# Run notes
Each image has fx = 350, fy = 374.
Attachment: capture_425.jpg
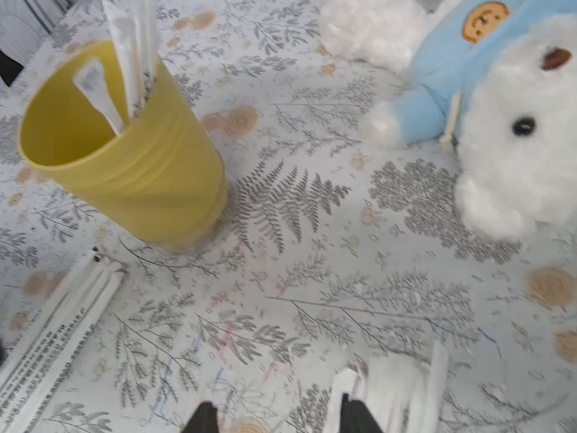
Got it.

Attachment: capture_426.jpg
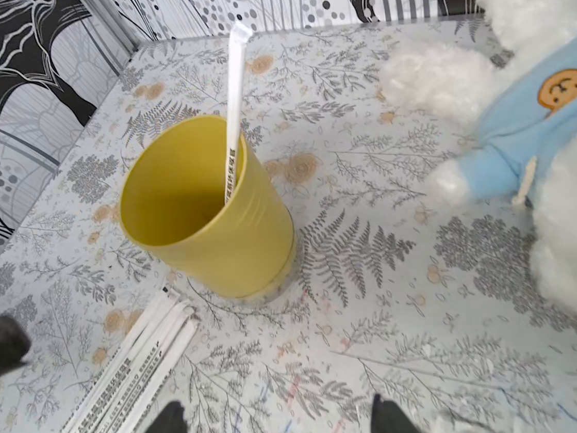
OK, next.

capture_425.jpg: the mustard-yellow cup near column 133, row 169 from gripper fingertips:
19 cm
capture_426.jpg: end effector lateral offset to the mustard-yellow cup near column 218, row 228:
left: 4 cm
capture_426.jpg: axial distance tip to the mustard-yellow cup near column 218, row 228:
15 cm
